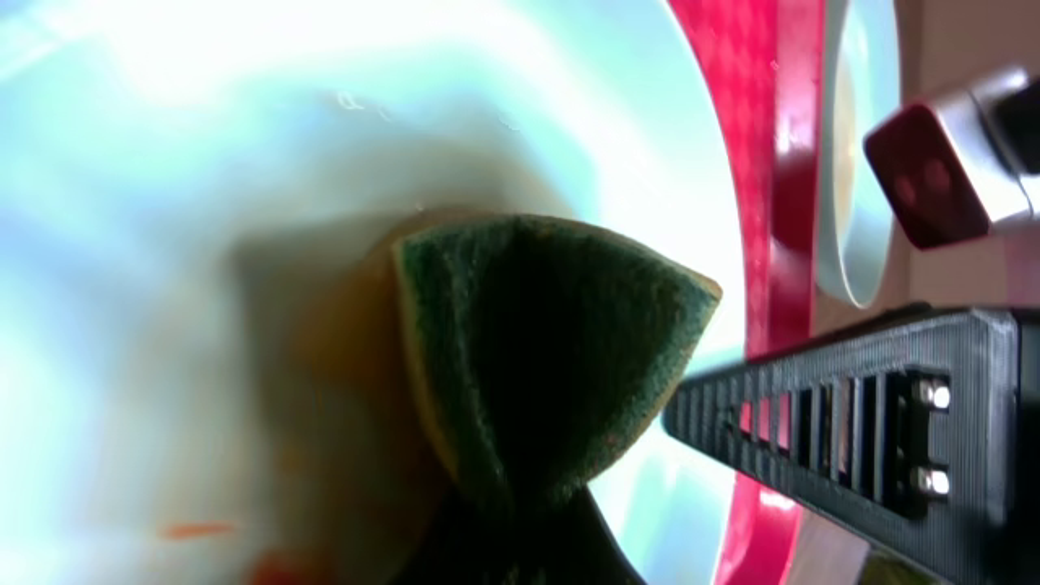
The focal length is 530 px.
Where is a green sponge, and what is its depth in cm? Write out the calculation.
Location: (554, 316)
Edge pixels: (453, 476), (582, 225)
Size in pixels = √((582 − 453)² + (476 − 225)²) = 282 px
True size ≈ 4.3 cm
Distance = focal length × true size ÷ size in pixels = 530 × 4.3 ÷ 282 = 8.1 cm
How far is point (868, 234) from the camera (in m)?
0.325
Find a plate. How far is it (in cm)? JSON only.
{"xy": [233, 132], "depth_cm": 6.6}
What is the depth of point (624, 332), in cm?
7.9
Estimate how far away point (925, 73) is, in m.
0.551
